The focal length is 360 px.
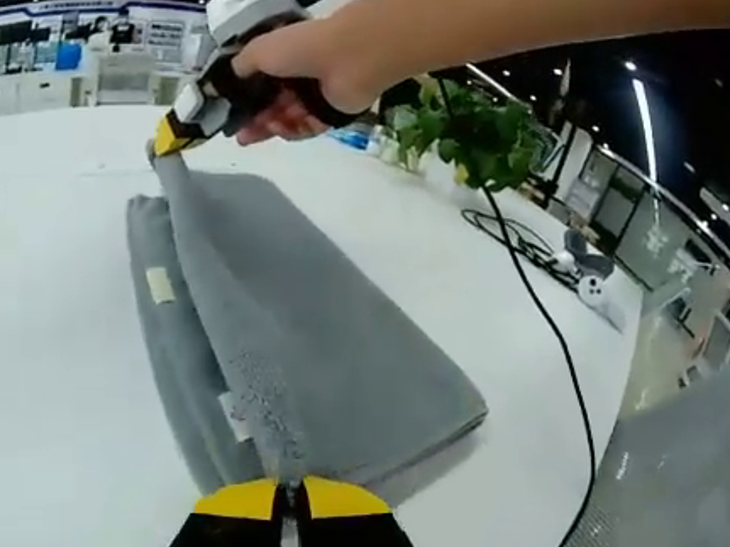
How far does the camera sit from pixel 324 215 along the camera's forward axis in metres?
0.457

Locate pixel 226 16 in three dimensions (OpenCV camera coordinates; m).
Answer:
(-0.089, -0.194, 0.200)

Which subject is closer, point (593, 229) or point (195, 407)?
point (195, 407)

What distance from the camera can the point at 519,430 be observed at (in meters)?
0.251

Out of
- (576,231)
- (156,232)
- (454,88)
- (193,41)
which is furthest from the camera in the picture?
(193,41)

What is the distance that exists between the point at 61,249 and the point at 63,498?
0.715ft

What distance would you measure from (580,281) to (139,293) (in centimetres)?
75.2

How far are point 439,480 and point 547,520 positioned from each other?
3.84 inches

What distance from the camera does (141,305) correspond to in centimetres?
21.0

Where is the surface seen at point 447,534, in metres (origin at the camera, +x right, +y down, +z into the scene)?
(0.052, 0.139, 0.156)

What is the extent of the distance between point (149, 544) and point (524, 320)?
0.446 metres

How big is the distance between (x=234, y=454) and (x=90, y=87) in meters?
2.786

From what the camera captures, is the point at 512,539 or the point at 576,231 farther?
the point at 576,231

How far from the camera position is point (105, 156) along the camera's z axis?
1.370 ft

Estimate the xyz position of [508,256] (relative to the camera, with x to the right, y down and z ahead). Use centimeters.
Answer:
(27.5, -3.8, 64.5)

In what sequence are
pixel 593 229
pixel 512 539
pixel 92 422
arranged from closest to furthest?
1. pixel 92 422
2. pixel 512 539
3. pixel 593 229

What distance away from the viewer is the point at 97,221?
27.5 centimetres

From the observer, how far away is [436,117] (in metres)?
0.763

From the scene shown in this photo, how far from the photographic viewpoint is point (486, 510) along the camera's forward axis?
177 mm

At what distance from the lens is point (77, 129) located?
0.505 meters

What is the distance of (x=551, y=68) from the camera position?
184.93 inches

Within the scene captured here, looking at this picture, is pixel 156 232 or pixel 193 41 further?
pixel 193 41

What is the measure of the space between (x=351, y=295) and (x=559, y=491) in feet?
0.757
